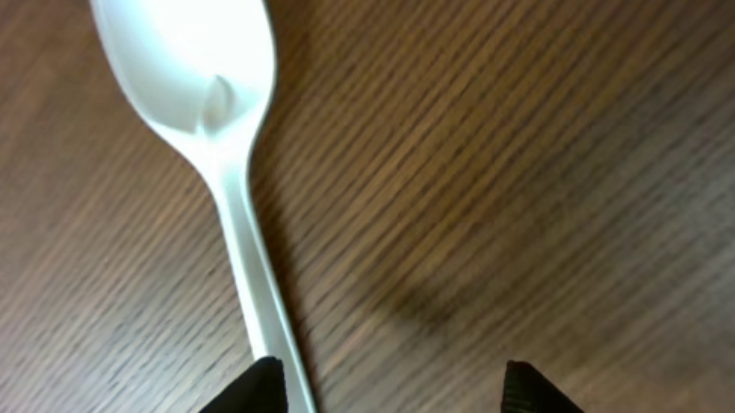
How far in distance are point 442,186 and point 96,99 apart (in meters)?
0.089

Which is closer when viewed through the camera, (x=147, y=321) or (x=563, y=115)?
(x=563, y=115)

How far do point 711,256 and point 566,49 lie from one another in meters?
0.056

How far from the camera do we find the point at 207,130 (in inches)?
4.56

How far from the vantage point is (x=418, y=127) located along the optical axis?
112mm

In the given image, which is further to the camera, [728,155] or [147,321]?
[147,321]

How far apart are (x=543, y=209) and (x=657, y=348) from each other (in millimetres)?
41

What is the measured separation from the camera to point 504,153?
0.110 m

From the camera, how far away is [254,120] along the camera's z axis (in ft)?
0.376

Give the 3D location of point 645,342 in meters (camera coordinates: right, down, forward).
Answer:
(0.064, 0.031, 0.109)

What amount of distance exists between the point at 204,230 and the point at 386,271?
47 millimetres

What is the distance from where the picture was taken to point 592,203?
10.7 centimetres

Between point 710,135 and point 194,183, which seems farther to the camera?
point 194,183

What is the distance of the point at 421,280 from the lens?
0.382 feet

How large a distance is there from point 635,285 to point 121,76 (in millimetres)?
128

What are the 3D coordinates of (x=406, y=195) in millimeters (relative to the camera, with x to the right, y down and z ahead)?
(9, -2, 115)

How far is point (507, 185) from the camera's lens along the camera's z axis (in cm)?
11.0

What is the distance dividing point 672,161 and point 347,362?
0.291 ft

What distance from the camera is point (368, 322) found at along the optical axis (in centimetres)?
12.0

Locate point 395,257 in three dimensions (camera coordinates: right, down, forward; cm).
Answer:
(0.7, 1.2, 11.7)

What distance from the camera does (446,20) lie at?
0.108 meters
